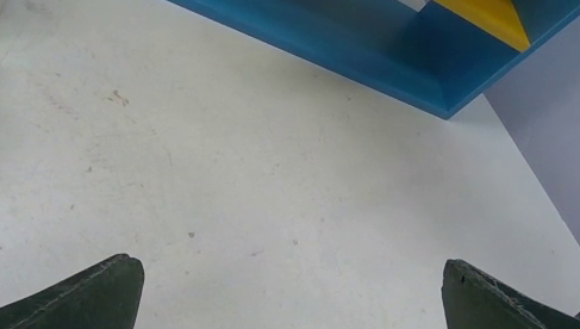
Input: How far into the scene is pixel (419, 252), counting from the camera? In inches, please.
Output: roughly 20.5 in
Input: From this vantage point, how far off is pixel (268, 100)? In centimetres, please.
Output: roughly 52.1 cm
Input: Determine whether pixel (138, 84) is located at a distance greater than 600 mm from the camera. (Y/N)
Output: N
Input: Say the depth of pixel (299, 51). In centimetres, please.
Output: roughly 58.4 cm
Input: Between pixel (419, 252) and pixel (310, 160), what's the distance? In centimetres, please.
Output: roughly 14.8 cm
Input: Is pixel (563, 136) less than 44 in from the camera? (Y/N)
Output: Y
